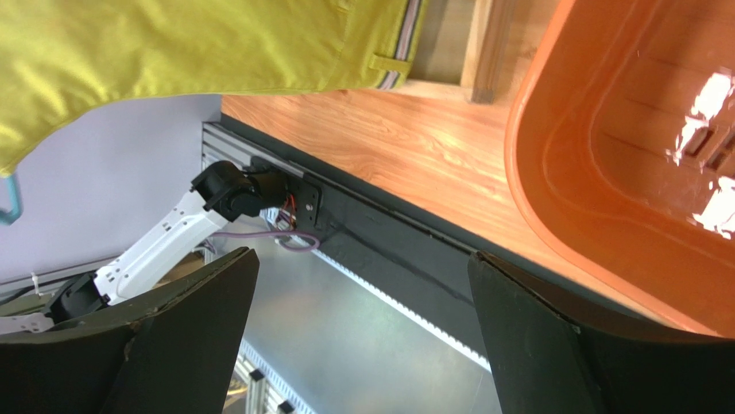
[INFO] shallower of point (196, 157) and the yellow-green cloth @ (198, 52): yellow-green cloth @ (198, 52)
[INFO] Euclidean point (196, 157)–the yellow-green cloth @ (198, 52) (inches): 26.0
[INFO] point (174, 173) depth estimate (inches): 33.3
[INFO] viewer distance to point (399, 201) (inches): 20.3
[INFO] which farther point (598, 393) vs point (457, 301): point (457, 301)
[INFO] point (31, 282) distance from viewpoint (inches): 27.7
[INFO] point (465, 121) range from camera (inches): 16.9
